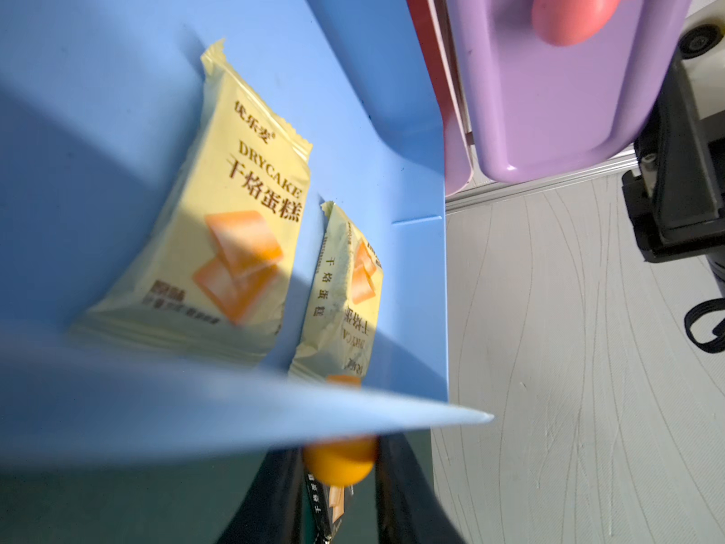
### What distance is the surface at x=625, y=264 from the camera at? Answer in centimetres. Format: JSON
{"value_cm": 59.6}

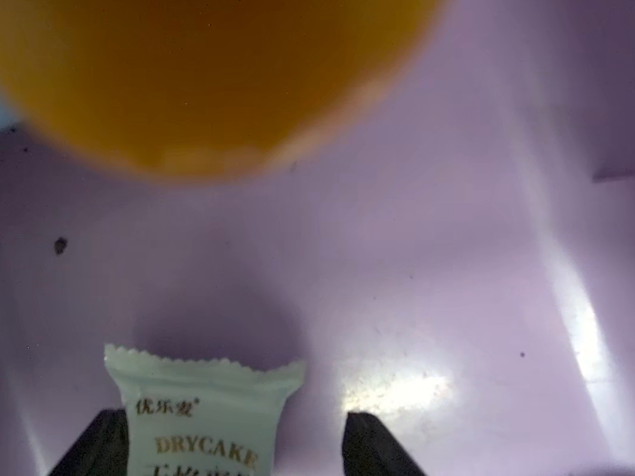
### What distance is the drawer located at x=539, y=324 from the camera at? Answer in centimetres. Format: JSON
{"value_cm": 13.4}

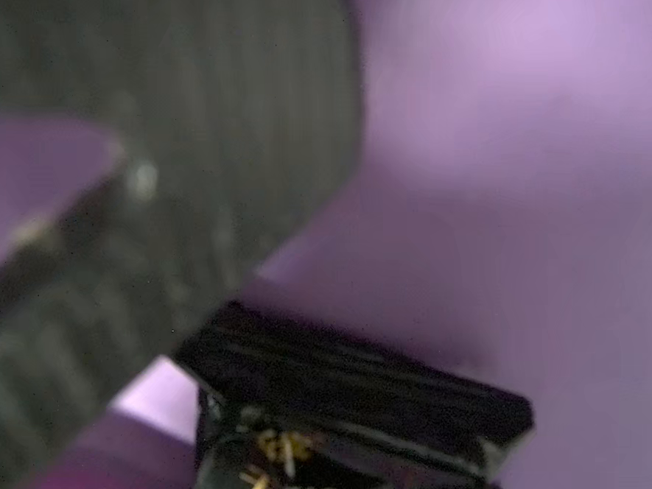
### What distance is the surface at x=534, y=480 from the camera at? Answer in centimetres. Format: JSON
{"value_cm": 10.6}

